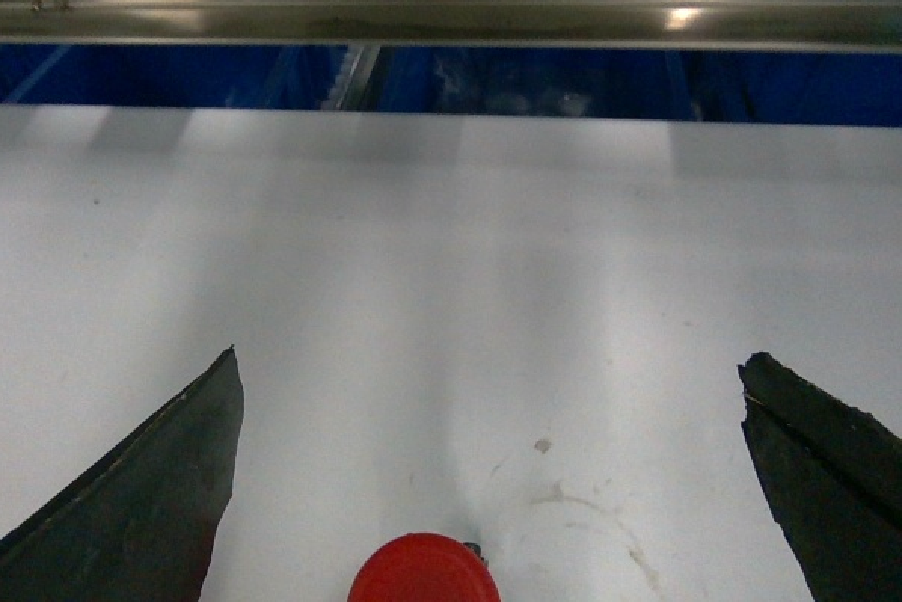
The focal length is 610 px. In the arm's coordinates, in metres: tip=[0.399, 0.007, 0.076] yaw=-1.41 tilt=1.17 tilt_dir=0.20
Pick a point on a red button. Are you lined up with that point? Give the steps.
Red button: pixel (421, 568)
Going straight down, the gripper lands at: (498, 546)
Gap right in the picture ≈ -0.018 m
Gap up in the picture ≈ -0.016 m
Picture right, in the arm's axes = (cos(yaw), sin(yaw)) = (cos(-1.41), sin(-1.41)) = (0.160, -0.987)
Picture up, in the arm's axes = (-sin(yaw), cos(yaw)) = (0.987, 0.160)
Move = gap right * picture right + gap up * picture up = -0.018 * (0.160, -0.987) + (-0.016) * (0.987, 0.160) = (-0.019, 0.015) m
Goal = tip + move = (0.399, 0.007) + (-0.019, 0.015) = (0.380, 0.022) m
Length of the move = sqrt((-0.019)^2 + 0.015^2) = 0.024 m
Lined up (within 0.02 m)? 0.024 >= 0.02, so no
